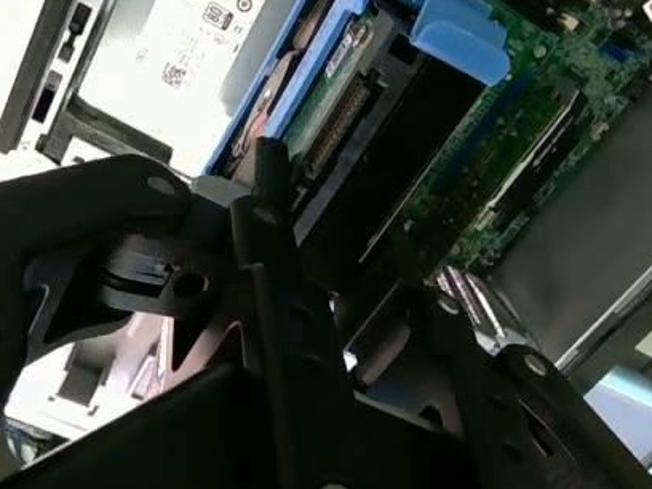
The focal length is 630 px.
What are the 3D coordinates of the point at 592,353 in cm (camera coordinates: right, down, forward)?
(15.5, 6.4, 38.0)

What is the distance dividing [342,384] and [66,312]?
4.8 cm

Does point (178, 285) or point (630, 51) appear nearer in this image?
point (178, 285)

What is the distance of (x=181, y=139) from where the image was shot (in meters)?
0.31

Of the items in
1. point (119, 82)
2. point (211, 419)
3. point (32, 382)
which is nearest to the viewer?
point (211, 419)

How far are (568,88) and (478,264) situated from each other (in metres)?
0.17

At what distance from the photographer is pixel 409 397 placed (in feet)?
0.37

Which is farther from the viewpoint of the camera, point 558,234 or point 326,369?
point 558,234

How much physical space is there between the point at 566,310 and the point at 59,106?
328 millimetres

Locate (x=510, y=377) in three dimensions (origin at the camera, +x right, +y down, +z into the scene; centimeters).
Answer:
(3.3, 2.4, 11.7)

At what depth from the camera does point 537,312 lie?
17.75 inches

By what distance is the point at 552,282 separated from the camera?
0.45 metres

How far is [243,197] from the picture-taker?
0.12 m

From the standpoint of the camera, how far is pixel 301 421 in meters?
0.07

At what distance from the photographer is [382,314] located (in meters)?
0.13

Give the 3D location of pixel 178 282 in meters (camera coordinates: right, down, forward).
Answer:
(-0.026, 0.007, 0.111)

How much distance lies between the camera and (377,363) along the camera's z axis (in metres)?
0.13

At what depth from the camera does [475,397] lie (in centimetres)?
9.7

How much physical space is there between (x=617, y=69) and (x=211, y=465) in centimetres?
46.6

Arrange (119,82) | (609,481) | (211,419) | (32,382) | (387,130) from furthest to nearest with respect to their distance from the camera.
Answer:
(32,382) → (119,82) → (387,130) → (609,481) → (211,419)

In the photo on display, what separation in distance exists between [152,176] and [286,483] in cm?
6.5

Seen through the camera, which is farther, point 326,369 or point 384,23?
point 384,23

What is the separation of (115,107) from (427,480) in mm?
262
